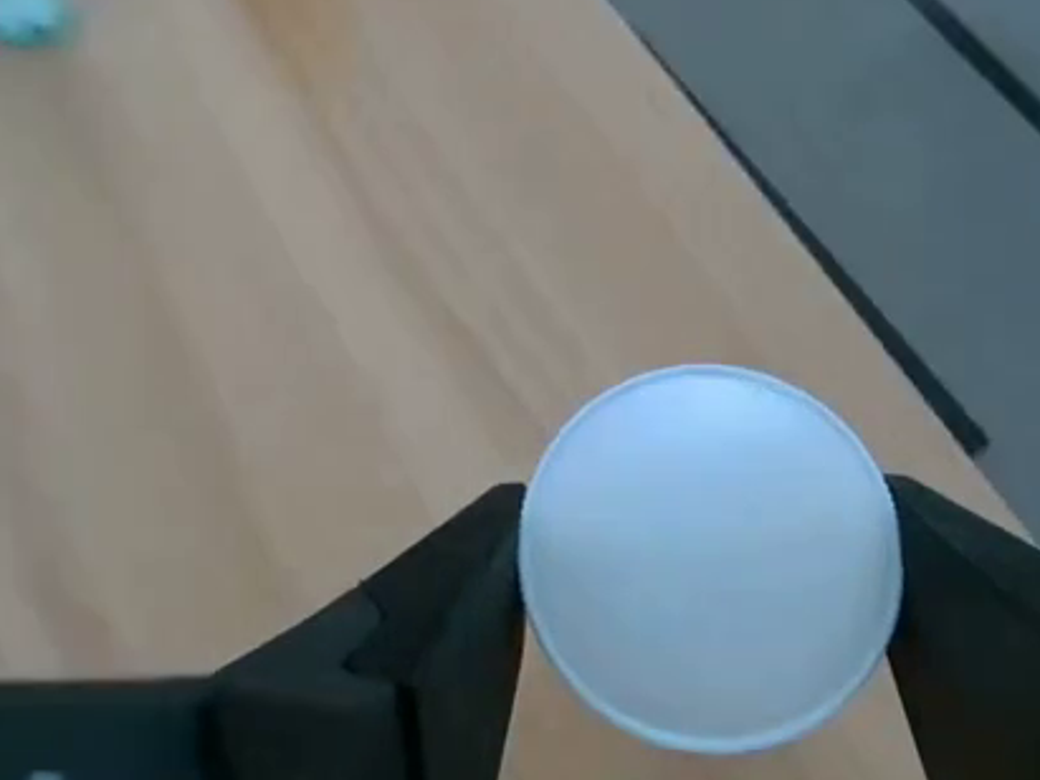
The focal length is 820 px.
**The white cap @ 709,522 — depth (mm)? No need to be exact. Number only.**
94

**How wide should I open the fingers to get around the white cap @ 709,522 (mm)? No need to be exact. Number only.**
43

